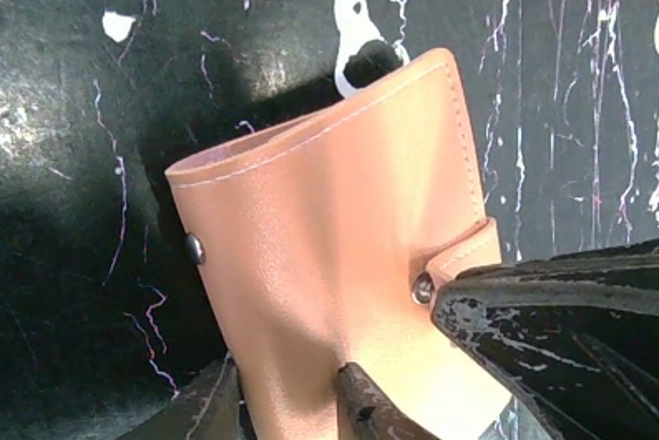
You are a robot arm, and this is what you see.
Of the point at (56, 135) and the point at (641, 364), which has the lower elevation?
The point at (56, 135).
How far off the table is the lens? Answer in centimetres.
Around 12.7cm.
